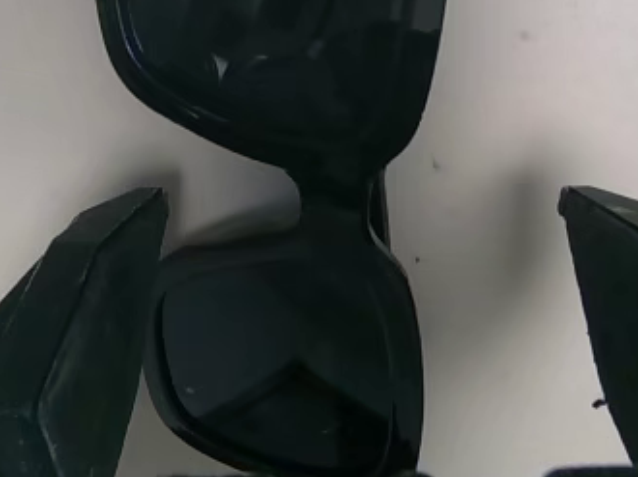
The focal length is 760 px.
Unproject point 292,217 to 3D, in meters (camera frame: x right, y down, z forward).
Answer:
(-0.005, -0.004, 0.146)

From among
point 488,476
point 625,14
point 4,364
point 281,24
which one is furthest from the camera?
point 488,476

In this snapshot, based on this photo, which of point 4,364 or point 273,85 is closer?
point 4,364

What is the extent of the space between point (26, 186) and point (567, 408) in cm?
13.6

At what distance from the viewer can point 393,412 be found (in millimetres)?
155

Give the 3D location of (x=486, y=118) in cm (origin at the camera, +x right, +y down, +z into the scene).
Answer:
(3.1, -2.3, 14.4)

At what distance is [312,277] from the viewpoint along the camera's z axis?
14.2 cm

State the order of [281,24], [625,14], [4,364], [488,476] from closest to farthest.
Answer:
[4,364], [281,24], [625,14], [488,476]

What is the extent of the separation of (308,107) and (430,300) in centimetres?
6.3

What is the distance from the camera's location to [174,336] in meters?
0.153

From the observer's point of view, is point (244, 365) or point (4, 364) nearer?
point (4, 364)

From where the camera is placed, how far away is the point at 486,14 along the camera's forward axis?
0.434ft

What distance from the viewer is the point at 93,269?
0.098 m

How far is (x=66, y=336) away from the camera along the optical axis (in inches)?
3.42

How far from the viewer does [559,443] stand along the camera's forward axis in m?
0.199

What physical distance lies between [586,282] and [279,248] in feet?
0.172

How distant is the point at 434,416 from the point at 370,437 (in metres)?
0.032

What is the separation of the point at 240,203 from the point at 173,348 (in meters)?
0.034

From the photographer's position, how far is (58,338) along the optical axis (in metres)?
0.086

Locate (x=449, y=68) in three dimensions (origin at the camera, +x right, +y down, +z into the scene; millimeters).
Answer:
(23, -31, 137)

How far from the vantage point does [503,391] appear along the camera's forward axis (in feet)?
0.605

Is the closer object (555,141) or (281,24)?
(281,24)

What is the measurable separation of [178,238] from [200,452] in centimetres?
5.3
